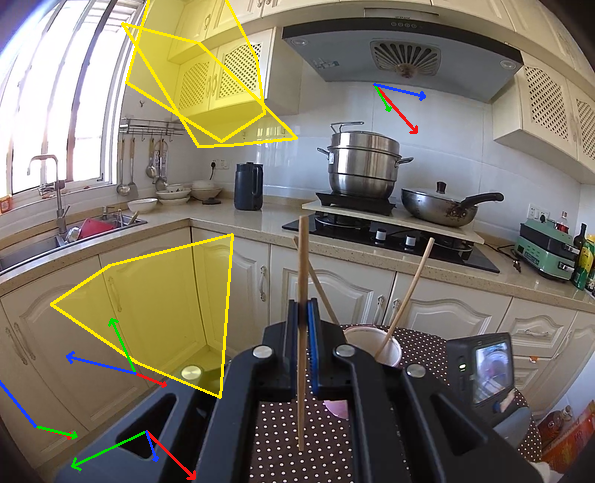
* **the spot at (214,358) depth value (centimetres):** 109.6
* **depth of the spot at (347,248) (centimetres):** 65.2
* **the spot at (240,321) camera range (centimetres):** 95.2
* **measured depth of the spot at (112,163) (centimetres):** 91.7
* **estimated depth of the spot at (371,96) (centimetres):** 96.0
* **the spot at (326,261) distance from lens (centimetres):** 68.9
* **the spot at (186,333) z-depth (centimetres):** 97.5
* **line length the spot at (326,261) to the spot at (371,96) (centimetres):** 92.4
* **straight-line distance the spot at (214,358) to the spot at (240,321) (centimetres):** 37.8
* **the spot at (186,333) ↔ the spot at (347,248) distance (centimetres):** 87.1
